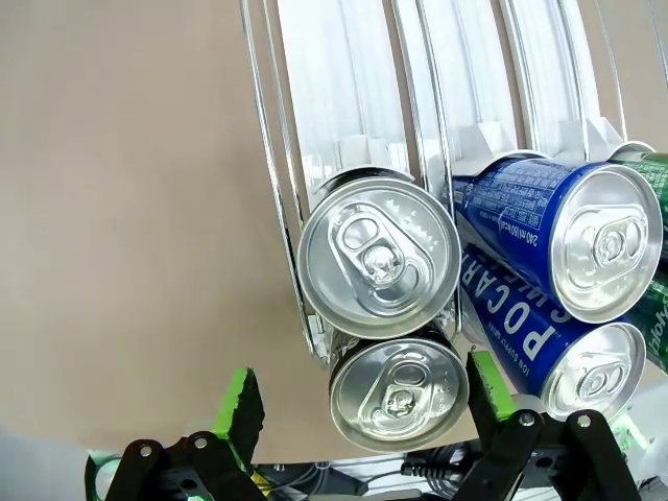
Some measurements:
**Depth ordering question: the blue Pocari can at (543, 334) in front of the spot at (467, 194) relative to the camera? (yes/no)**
yes

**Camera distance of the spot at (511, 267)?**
I'd estimate 0.137 metres.

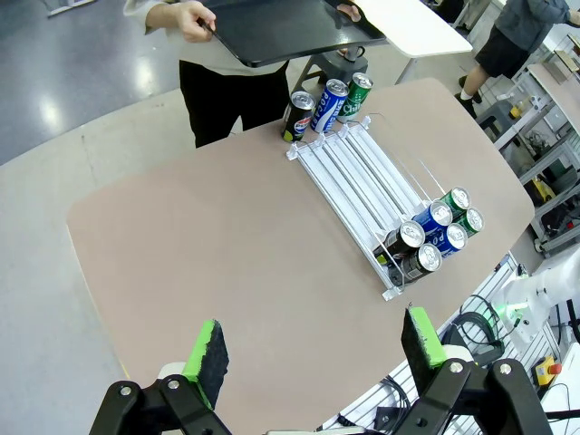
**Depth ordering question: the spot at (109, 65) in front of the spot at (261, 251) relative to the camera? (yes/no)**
no

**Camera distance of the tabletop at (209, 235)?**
I'd estimate 0.600 metres.

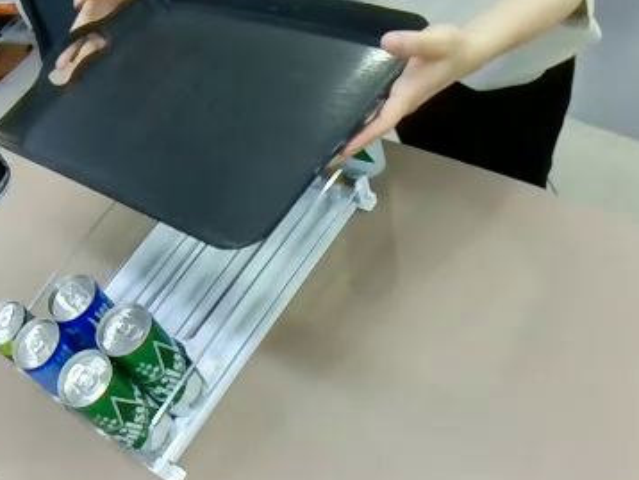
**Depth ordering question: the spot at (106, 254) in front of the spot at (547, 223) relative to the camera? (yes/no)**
no

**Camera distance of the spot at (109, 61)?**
I'd estimate 0.689 metres.

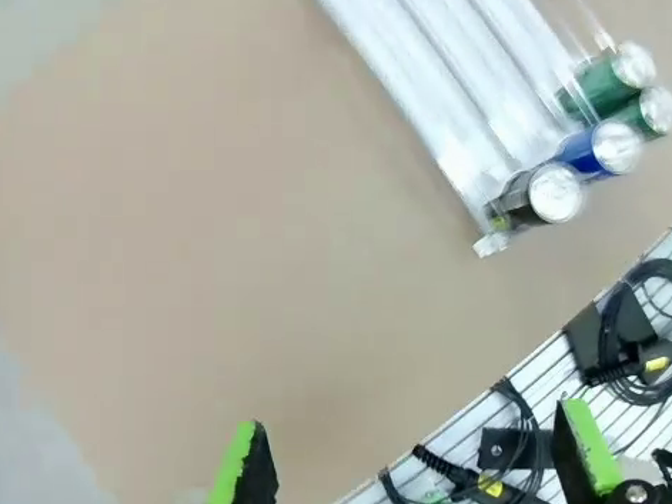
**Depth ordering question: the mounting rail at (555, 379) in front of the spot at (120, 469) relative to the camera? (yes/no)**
no

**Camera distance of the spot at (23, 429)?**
I'd estimate 1.316 metres.

